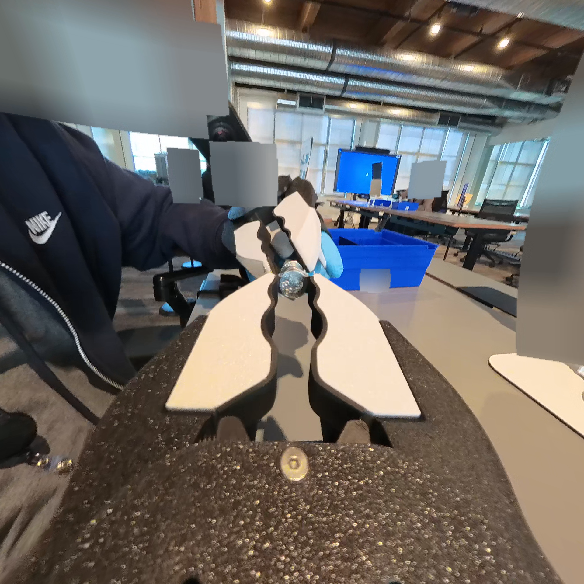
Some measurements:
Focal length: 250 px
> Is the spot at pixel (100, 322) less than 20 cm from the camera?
No
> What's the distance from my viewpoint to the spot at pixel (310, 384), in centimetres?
7.9 cm
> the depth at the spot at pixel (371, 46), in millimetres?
3637 mm
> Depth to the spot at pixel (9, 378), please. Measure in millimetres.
198 mm
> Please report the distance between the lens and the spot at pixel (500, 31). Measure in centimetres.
332.5 cm
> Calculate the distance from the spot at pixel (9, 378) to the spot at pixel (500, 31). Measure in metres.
5.665 m
